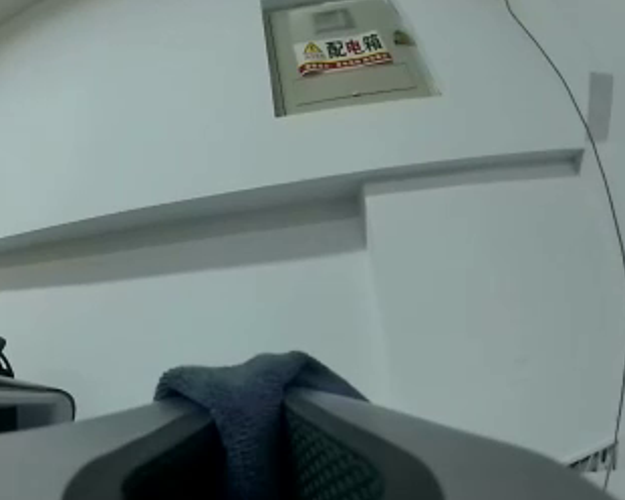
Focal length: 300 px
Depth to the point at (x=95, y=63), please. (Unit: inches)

Around 34.2 in.

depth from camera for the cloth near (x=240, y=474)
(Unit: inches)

Around 3.0 in.

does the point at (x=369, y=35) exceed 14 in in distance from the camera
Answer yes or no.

Yes.

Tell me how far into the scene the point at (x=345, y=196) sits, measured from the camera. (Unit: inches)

Around 33.3 in.

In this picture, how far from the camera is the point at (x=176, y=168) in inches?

Around 29.0 in.

